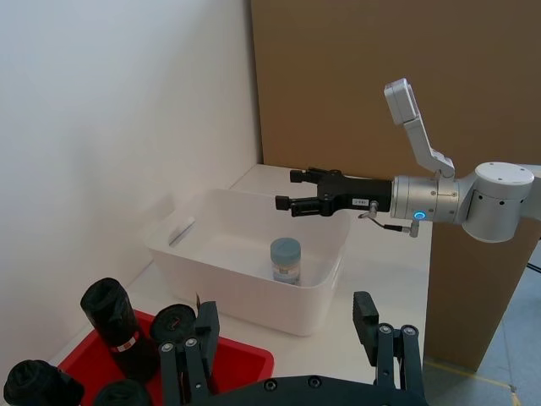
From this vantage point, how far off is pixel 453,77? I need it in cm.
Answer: Around 68.8 centimeters.
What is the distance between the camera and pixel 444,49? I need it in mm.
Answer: Around 671 millimeters.
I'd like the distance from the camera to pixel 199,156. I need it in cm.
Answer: Around 74.3 centimeters.
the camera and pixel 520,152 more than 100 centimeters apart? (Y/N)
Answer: N.
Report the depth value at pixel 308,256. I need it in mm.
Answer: Around 625 millimeters.
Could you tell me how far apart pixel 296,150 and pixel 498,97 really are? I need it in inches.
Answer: Around 18.4 inches.
